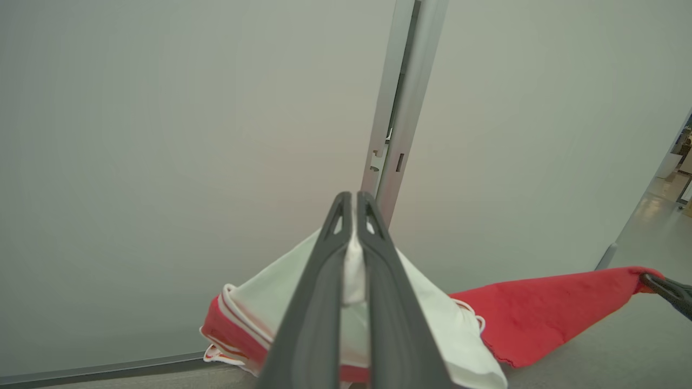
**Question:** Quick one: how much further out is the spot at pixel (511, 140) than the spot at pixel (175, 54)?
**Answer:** It's 214 mm deeper.

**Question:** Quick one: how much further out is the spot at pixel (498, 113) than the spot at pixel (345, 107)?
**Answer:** It's 89 mm deeper.

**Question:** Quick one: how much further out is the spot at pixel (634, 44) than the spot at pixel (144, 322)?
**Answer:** It's 92 mm deeper.

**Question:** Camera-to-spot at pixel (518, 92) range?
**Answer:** Maybe 485 mm.

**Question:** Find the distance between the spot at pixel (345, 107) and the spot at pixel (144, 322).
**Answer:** It's about 493 mm.

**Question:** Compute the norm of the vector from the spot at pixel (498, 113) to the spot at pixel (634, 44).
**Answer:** Around 367 mm, point to point.

